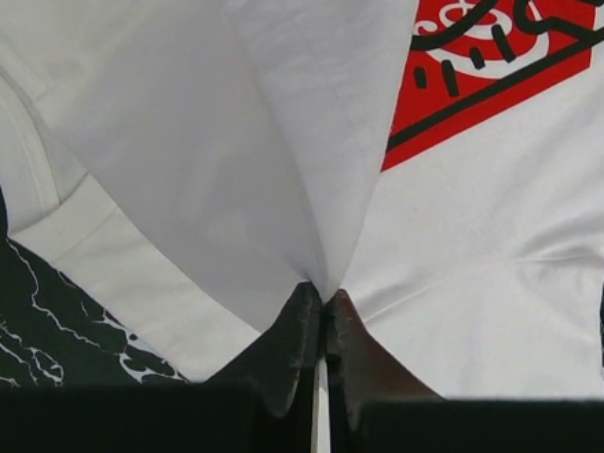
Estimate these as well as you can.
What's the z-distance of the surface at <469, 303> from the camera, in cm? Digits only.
33.0
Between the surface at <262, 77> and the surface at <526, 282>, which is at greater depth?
surface at <526, 282>
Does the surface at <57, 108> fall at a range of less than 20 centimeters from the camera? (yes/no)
No
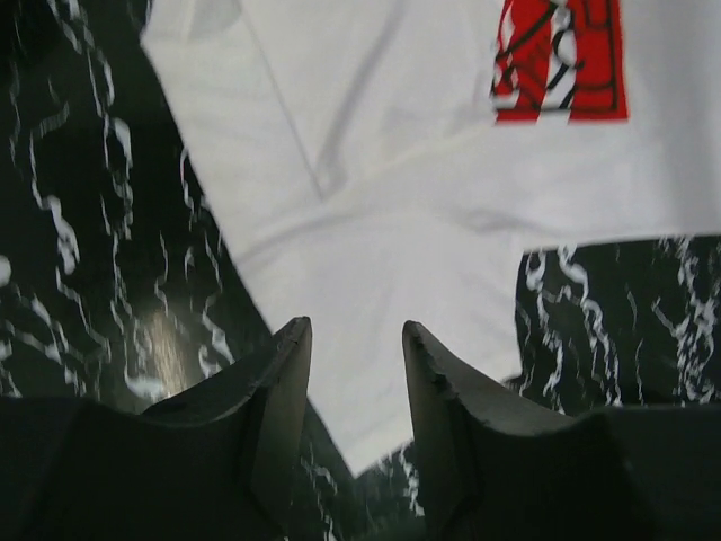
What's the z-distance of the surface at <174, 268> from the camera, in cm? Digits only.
33.6
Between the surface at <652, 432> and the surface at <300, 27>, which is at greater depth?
surface at <300, 27>
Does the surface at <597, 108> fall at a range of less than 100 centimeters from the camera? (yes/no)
Yes
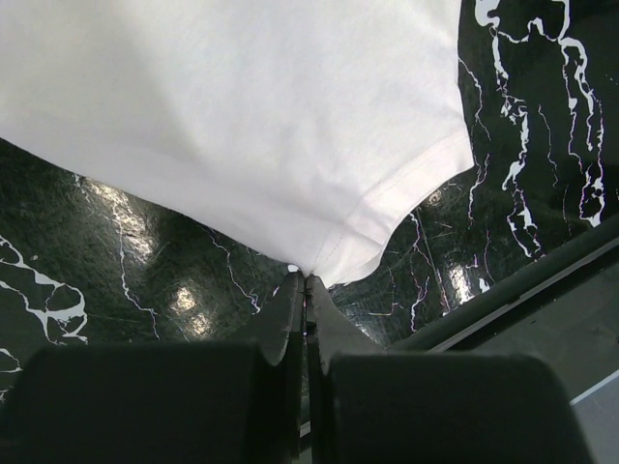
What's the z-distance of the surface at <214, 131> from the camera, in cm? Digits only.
18.4
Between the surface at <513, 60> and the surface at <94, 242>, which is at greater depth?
surface at <513, 60>
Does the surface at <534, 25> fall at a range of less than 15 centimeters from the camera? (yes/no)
No
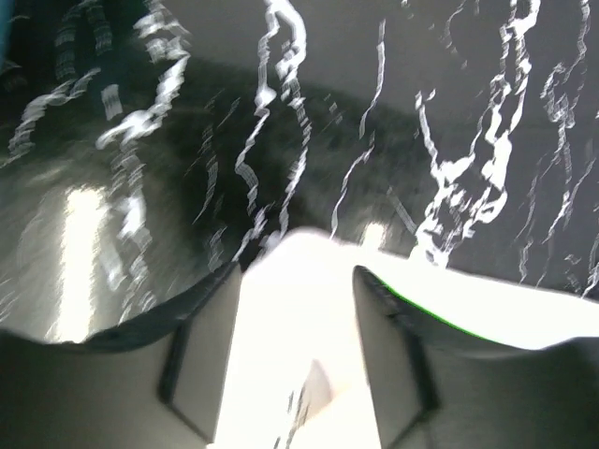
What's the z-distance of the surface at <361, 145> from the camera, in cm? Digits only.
18.4
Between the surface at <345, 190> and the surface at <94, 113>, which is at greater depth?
surface at <345, 190>
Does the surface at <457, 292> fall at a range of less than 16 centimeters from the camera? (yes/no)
No
